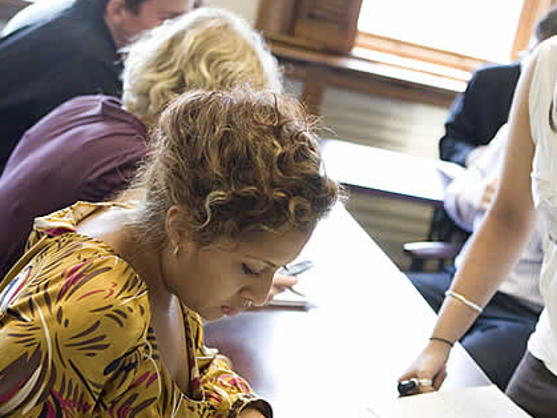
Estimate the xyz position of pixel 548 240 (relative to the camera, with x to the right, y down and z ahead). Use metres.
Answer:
(0.50, 0.06, 1.50)

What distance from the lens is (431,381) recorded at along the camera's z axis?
1338 millimetres

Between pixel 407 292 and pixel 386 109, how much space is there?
85.4 inches

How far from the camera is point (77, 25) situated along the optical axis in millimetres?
2522

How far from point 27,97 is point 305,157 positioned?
1.63 metres

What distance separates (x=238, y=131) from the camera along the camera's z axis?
943 mm

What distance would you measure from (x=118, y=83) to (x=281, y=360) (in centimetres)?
143

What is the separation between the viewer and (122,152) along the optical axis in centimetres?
162

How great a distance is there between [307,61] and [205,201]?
277 cm

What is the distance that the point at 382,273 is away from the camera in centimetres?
179

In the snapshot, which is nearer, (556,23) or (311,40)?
(556,23)

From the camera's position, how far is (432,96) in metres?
3.74

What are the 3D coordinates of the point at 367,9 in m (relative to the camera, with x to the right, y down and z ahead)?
(0.42, -0.93, 3.89)

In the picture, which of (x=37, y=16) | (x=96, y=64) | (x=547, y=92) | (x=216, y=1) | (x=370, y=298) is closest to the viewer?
(x=547, y=92)

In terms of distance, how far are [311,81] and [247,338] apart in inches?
94.8

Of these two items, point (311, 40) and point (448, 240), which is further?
point (311, 40)

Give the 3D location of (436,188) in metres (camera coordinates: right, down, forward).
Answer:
(0.53, -0.07, 2.76)

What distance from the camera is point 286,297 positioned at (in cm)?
157

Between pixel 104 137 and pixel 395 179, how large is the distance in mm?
1327

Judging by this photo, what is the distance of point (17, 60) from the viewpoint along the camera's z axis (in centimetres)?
247

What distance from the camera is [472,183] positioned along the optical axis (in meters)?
2.51

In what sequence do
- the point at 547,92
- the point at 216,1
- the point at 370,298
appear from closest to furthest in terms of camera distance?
the point at 547,92 → the point at 370,298 → the point at 216,1
